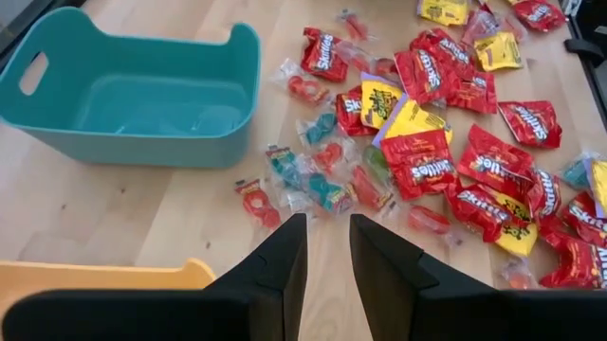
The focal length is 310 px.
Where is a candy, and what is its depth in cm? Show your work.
Position in the image: (415, 152)
Edge pixels: (412, 134), (426, 192)
Size in the image = √((426 - 412)² + (192 - 134)²) = 60 px
Real size ≈ 6.8 cm
Distance = focal length × real size / size in the image = 310 × 6.8 / 60 = 35.1 cm
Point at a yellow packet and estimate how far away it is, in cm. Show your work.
Position in the image: (498, 53)
Edge pixels: (492, 36), (502, 68)
Size in the image = √((502 - 492)² + (68 - 36)²) = 34 px
Real size ≈ 4.9 cm
Distance = focal length × real size / size in the image = 310 × 4.9 / 34 = 44.7 cm
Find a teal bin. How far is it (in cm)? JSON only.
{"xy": [142, 100], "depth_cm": 34.4}
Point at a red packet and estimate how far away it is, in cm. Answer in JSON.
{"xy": [529, 116], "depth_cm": 38.7}
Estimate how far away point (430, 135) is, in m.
0.348
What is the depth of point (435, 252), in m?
0.297
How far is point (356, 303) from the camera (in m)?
0.269
